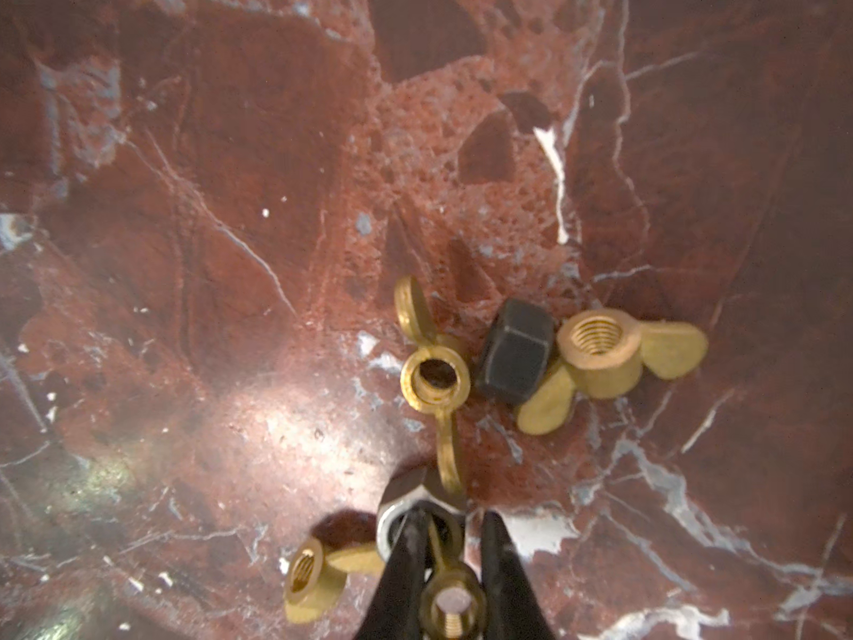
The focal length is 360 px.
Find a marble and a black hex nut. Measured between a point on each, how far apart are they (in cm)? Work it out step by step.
Marble: at (214, 165), depth: about 9.6 cm
Black hex nut: at (520, 338), depth: about 7.7 cm
Offset in the image plane: about 8.9 cm
Depth offset = 9.6 - 7.7 = 1.9 cm
Distance = sqrt(offset in the image plane^2 + depth offset^2) = sqrt(8.9^2 + 1.9^2) = 9.1 cm
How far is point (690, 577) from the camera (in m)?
0.10
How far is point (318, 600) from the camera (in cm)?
9.8
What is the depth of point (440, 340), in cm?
9.0
